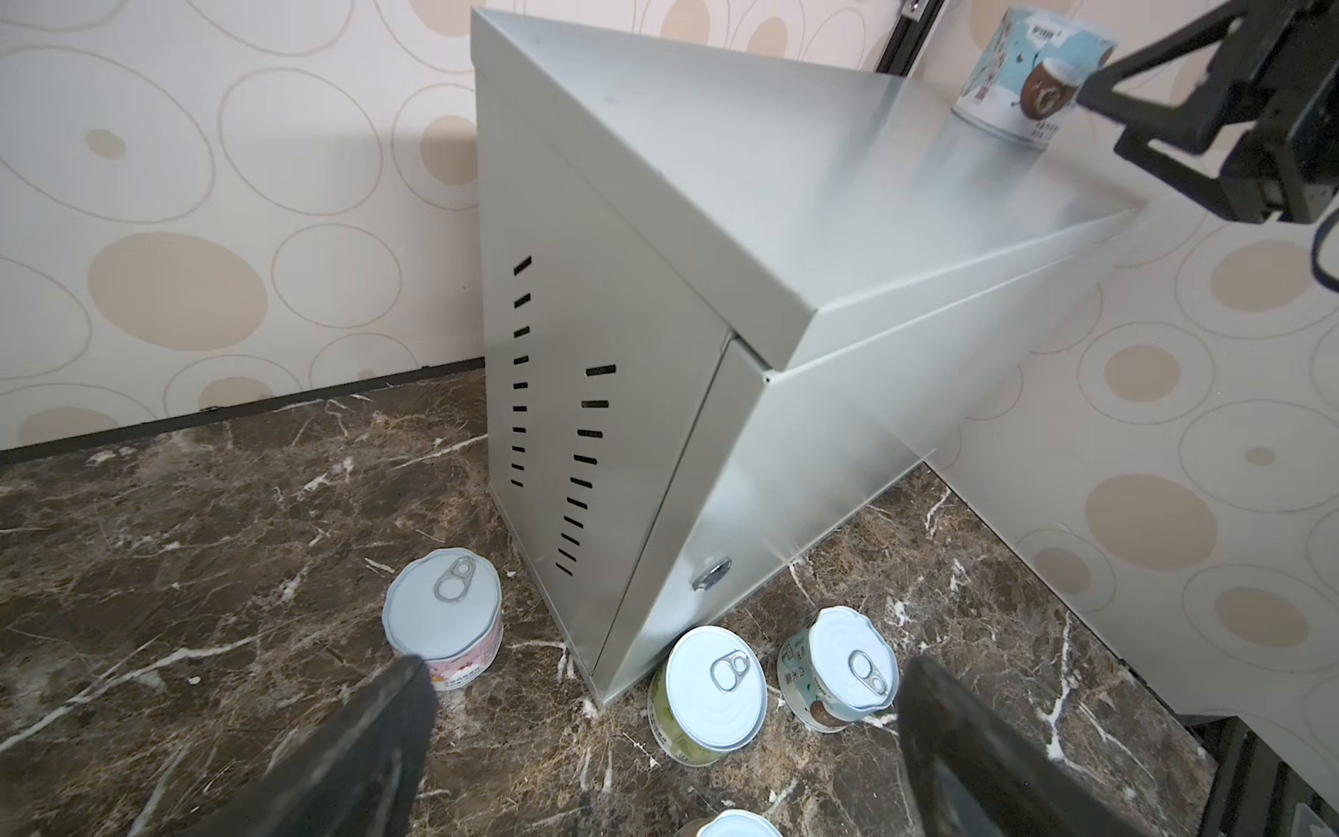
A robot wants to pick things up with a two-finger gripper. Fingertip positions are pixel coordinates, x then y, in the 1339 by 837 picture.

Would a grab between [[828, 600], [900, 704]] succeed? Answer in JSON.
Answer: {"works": false, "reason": "slips"}

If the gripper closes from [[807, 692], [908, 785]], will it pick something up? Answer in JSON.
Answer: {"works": false, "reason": "finger_hits_object"}

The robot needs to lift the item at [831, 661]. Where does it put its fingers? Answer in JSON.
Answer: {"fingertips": [[799, 617], [869, 730]]}

